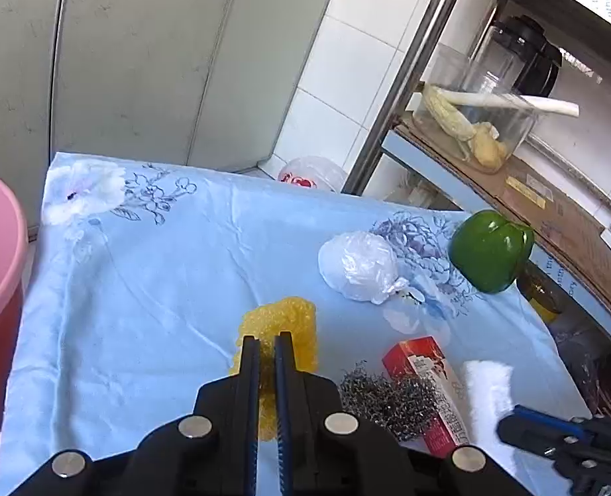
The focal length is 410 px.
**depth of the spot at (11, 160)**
0.612 m

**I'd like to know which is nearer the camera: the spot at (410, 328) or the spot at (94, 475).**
the spot at (94, 475)

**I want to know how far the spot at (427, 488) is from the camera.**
0.066 m

